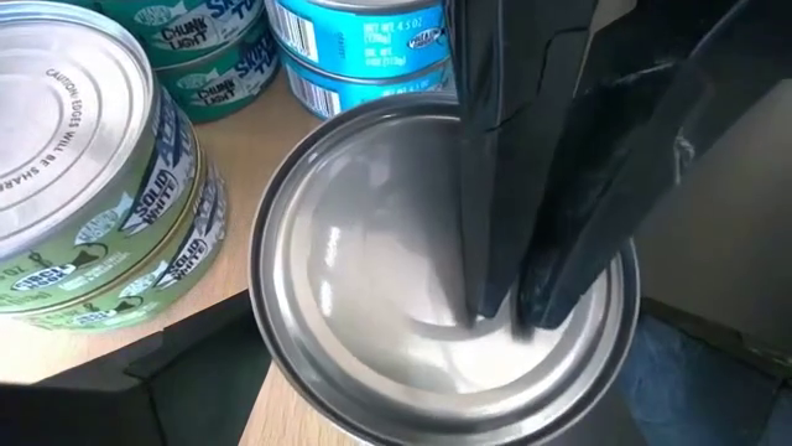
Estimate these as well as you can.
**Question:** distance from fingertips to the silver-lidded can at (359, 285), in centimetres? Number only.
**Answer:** 2.1

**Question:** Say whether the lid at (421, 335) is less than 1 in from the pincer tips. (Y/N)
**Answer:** Y

